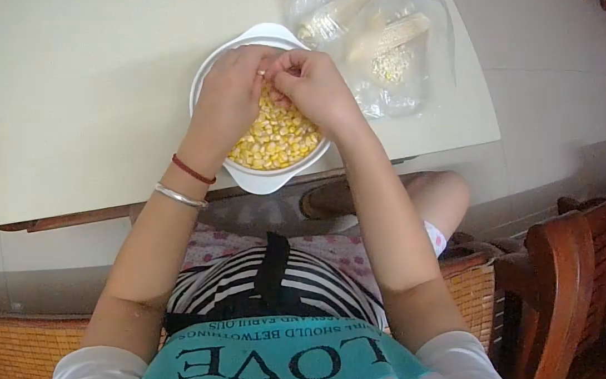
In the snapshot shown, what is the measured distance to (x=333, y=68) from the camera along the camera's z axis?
33.9 cm

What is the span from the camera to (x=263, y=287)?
35.5cm

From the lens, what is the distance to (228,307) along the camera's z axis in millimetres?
352

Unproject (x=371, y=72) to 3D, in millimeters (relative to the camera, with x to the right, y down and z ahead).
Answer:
(110, -171, 484)

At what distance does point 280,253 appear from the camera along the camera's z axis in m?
0.42

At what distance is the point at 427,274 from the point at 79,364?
1.184ft

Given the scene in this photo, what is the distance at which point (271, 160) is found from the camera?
1.292ft

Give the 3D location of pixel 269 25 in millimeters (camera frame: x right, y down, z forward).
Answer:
(-31, -195, 374)

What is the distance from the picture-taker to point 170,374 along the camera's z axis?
0.23m

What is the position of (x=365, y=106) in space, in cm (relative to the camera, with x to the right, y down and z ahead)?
(9.0, -11.2, 45.8)

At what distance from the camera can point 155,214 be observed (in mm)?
321

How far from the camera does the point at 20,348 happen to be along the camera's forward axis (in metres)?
0.52

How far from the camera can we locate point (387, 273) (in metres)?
0.37
